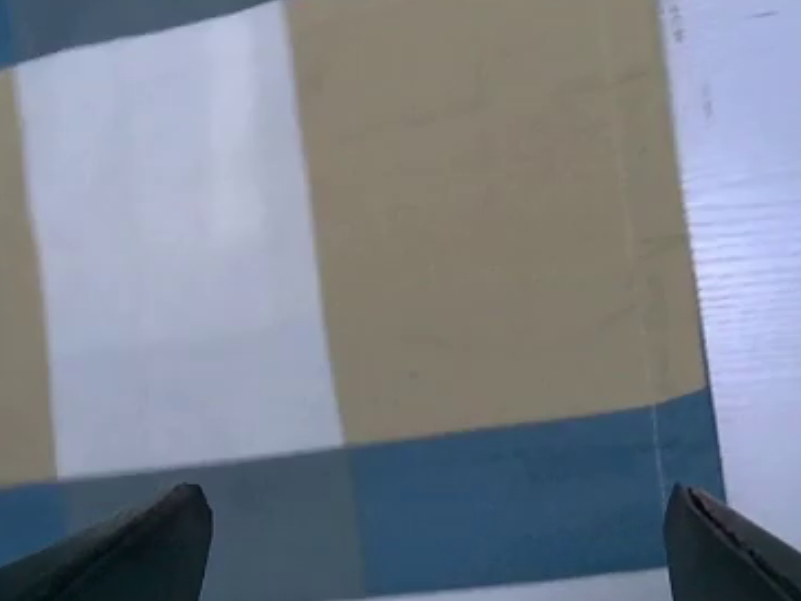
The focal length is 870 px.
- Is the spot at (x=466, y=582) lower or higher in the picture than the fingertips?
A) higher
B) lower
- B
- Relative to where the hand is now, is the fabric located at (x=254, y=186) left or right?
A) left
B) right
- A
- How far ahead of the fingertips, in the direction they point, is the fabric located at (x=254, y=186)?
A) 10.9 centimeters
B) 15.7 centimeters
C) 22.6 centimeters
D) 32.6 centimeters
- C
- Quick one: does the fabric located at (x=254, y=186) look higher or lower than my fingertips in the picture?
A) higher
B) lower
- A
